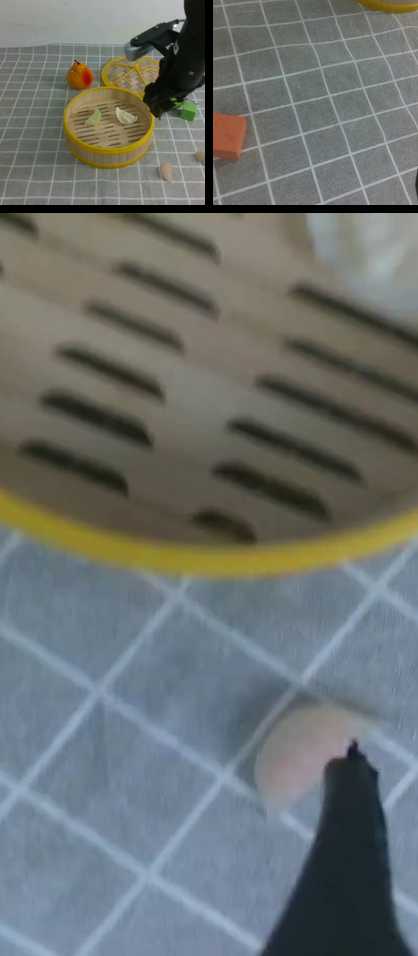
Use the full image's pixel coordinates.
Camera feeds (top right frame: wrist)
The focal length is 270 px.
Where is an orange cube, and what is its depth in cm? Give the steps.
Pixel: (222, 135)
Opposite edges: (219, 157), (225, 114)
Size in pixels = √((225 - 219)² + (157 - 114)²) = 43 px
Physical size ≈ 4.4 cm
Distance from the camera = focal length · physical size / size in pixels = 270 · 4.4 / 43 = 27.6 cm
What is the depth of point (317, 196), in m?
0.288
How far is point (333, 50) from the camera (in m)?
0.375
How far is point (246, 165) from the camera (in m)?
0.284
